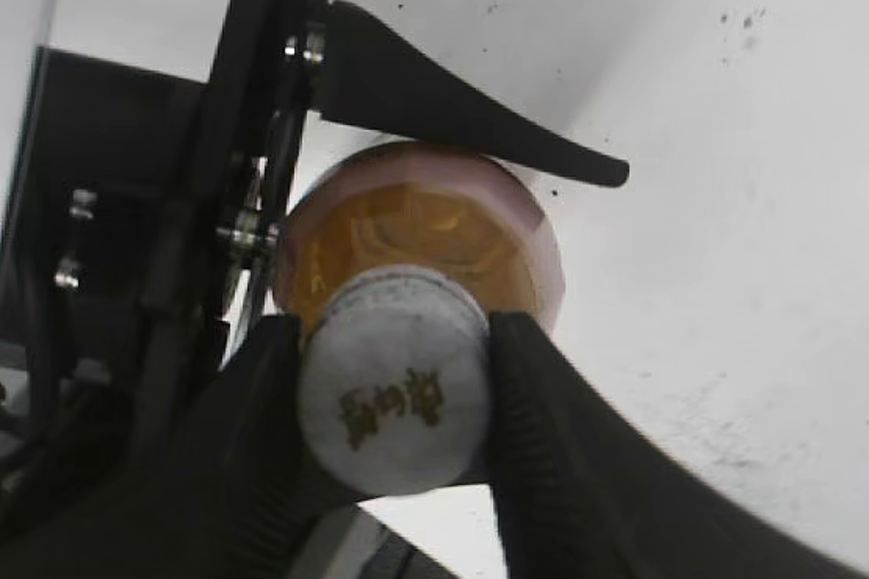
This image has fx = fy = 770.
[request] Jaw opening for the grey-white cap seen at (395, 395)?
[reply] Roughly 2.6 centimeters
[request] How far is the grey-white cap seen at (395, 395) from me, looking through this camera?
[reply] Roughly 10.6 centimeters
